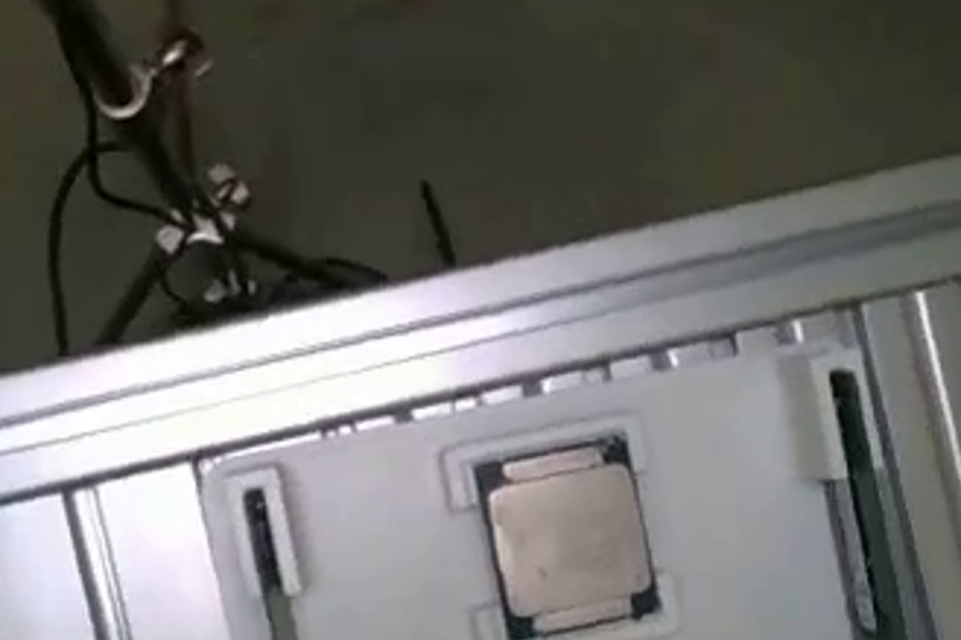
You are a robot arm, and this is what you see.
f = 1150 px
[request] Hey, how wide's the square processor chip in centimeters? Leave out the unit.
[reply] 4.3
